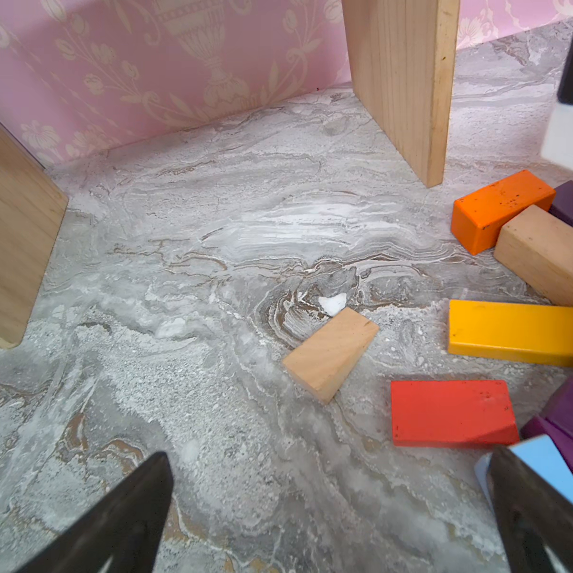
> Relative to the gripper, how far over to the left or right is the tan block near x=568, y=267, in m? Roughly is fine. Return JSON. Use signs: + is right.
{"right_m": 0.13}
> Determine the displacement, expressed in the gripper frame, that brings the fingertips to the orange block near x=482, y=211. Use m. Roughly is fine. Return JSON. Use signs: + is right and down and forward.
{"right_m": 0.10, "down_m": -0.03, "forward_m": 0.15}
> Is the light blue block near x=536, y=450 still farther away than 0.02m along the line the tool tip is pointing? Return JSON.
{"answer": true}
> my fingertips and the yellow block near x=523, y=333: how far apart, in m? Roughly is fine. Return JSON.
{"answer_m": 0.14}
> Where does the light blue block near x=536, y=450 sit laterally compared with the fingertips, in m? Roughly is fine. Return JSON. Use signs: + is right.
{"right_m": 0.09}
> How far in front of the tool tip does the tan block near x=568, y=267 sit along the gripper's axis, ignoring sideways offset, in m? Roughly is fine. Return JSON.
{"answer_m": 0.10}
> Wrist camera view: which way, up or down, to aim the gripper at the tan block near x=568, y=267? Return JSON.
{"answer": "up"}
